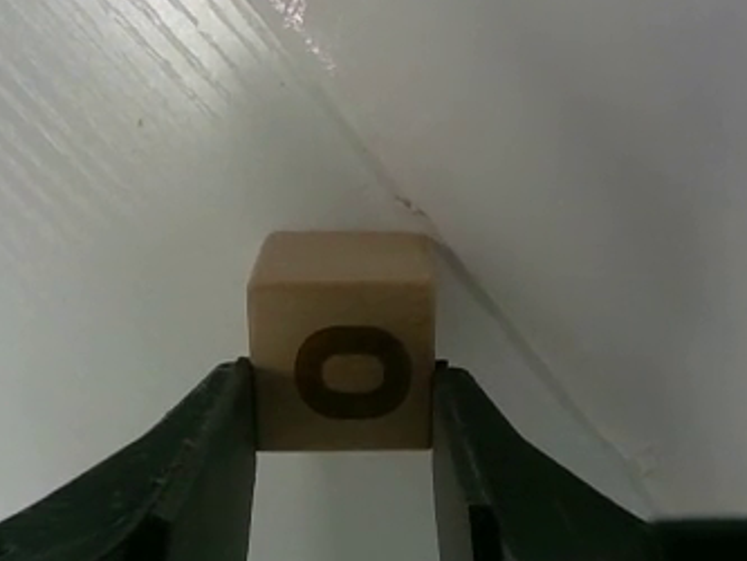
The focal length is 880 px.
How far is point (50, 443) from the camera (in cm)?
17.2
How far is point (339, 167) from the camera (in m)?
0.156
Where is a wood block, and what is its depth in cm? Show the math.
Location: (339, 301)
Edge pixels: (342, 232), (342, 449)
Apparent size = 449 - 232 = 217 px
Actual size ~ 3.7 cm
Distance from the camera = focal length * actual size / apparent size = 880 * 3.7 / 217 = 15.0 cm
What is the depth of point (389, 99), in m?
0.150
